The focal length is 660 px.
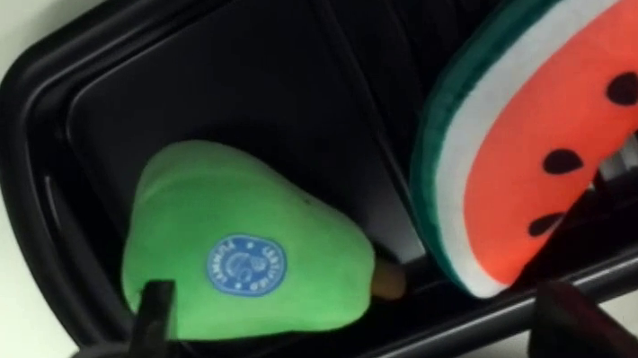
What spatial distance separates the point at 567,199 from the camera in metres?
0.195

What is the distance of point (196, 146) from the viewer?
205mm

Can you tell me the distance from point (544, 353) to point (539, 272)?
0.070 metres

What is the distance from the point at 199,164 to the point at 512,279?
0.102 meters

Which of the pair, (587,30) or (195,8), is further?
(195,8)

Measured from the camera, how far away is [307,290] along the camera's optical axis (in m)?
0.188

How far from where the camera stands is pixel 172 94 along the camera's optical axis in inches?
9.32

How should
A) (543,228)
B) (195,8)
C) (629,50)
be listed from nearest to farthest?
1. (629,50)
2. (543,228)
3. (195,8)

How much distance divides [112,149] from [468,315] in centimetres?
13.9

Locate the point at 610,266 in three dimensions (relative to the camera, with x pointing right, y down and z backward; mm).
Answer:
(89, 28, -219)

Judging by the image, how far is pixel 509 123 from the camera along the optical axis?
0.182 m

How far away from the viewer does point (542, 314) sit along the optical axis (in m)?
0.161

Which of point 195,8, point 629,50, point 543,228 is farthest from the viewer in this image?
point 195,8

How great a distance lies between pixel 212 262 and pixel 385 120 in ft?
0.298

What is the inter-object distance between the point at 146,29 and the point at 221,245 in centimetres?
8.1

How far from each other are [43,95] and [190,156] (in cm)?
6.0

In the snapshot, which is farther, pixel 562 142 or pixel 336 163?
pixel 336 163

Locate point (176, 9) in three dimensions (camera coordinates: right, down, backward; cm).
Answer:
(-4.6, -5.4, -21.0)

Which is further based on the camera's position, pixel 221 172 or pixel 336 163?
pixel 336 163

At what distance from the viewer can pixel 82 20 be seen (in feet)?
0.678

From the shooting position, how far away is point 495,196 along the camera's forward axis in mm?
191

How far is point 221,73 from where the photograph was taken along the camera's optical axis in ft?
0.770

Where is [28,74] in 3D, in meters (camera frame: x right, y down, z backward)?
(-0.096, -0.035, -0.209)
